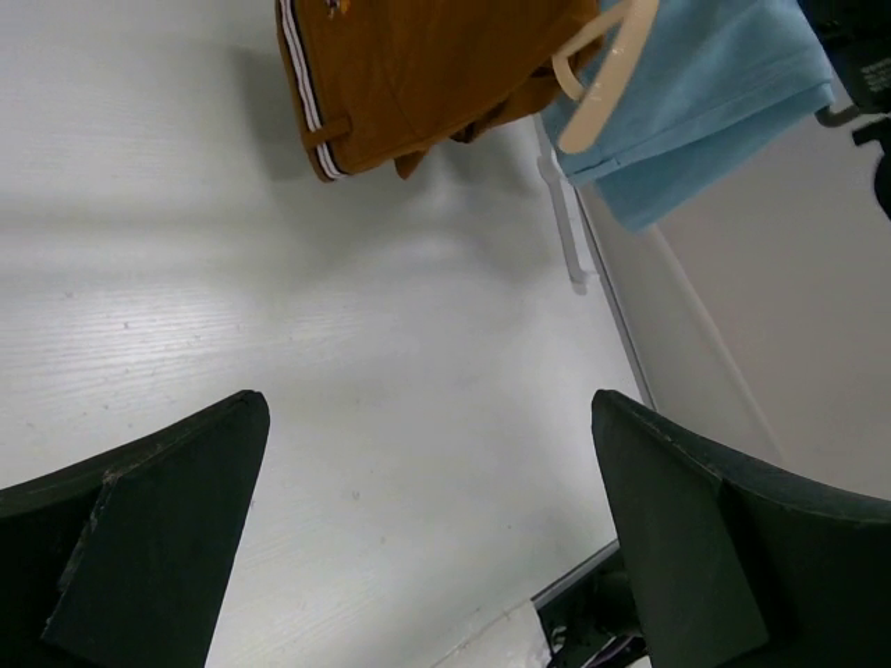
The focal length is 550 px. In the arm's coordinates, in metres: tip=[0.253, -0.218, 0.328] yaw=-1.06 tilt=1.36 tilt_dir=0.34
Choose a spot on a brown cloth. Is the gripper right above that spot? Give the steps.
Brown cloth: pixel (391, 77)
Going straight down, the gripper lands at: (177, 510)
Offset right in the picture ≈ 0.055 m
Offset up in the picture ≈ 0.286 m
Picture right, in the arm's axes = (cos(yaw), sin(yaw)) = (cos(-1.06), sin(-1.06)) = (0.489, -0.872)
Picture up, in the arm's axes = (-sin(yaw), cos(yaw)) = (0.872, 0.489)
Move = offset right * picture right + offset up * picture up = 0.055 * (0.489, -0.872) + 0.286 * (0.872, 0.489) = (0.276, 0.092) m
Target = tip + move = (0.253, -0.218) + (0.276, 0.092) = (0.529, -0.126) m
Distance to move = sqrt(0.276^2 + 0.092^2) = 0.291 m
Lined up (within 0.02 m)? 0.291 >= 0.02, so no
